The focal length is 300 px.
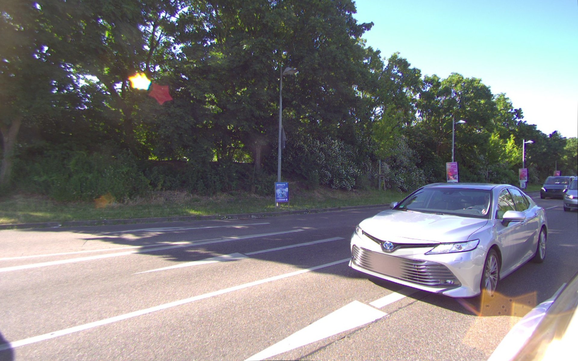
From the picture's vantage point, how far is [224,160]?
54.0ft

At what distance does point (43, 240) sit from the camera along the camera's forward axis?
272 inches

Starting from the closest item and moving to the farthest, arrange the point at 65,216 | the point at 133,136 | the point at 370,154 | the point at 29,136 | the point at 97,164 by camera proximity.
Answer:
the point at 65,216, the point at 97,164, the point at 29,136, the point at 133,136, the point at 370,154

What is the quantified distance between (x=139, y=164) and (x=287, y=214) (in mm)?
7591

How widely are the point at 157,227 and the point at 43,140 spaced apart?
1151 cm

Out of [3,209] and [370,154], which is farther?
[370,154]

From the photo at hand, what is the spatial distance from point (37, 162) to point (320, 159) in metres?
14.9

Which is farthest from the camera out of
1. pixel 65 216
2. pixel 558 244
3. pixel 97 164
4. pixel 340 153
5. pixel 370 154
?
pixel 370 154

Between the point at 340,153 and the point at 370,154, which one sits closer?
the point at 340,153

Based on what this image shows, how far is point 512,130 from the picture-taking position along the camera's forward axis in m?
51.9

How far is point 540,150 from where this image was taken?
48.5 metres

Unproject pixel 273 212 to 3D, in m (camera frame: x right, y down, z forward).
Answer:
(-0.50, 1.41, 12.44)

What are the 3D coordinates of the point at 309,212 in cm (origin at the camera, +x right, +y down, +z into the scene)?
(109, 151, 1332)

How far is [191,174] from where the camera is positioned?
14423 mm

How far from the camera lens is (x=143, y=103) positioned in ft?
37.3

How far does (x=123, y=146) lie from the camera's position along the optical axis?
51.1ft

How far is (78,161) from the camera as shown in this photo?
1238cm

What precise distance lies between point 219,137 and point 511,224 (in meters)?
12.4

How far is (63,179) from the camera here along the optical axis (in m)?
11.4

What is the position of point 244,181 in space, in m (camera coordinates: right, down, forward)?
(-2.25, 0.24, 16.69)

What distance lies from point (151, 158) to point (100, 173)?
5328 mm

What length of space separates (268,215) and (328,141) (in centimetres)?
1213

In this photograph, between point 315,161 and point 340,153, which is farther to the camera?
point 340,153
